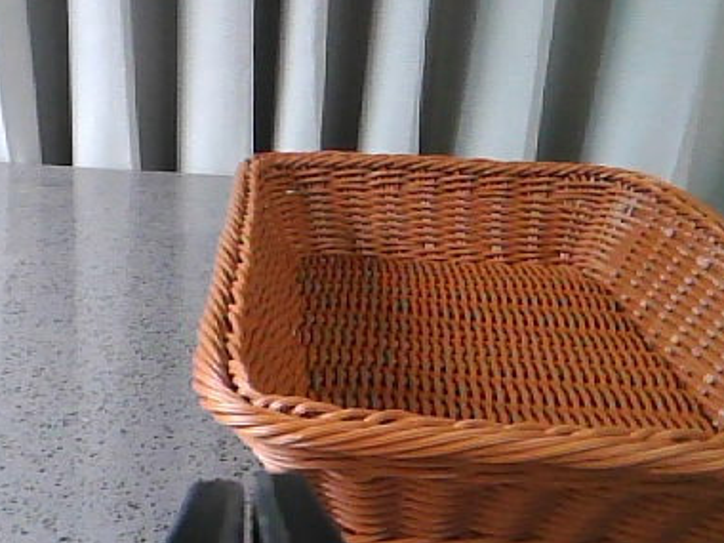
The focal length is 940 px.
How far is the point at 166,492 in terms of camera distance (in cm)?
34.7

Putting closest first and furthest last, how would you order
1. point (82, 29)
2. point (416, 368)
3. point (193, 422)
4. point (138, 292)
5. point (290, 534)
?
point (290, 534)
point (193, 422)
point (416, 368)
point (138, 292)
point (82, 29)

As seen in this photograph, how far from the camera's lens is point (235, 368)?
0.30m

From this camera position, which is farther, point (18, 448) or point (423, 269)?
point (423, 269)

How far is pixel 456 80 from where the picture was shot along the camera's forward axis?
2.547 ft

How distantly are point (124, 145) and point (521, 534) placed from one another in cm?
54.1

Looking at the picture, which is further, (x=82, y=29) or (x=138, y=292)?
(x=82, y=29)

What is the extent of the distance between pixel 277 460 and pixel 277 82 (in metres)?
0.53

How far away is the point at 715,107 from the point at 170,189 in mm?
435

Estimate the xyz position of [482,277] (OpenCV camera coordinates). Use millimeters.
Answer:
(68, 3, 545)

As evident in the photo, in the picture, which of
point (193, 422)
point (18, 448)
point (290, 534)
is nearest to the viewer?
point (290, 534)

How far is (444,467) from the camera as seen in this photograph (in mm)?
271

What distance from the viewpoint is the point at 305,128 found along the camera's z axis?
76.2 cm

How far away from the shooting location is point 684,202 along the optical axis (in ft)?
1.69

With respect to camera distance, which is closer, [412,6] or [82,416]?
[82,416]

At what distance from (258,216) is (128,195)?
28.2cm

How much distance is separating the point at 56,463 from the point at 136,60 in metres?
0.46

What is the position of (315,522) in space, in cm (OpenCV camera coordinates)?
(-0.5, 2.6, 9.7)

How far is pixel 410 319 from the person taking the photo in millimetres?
494

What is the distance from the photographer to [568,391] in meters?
0.43

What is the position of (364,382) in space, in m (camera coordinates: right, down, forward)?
(0.001, 0.050, 0.422)

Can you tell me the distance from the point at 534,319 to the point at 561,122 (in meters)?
0.34

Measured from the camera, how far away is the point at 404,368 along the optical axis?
0.44m
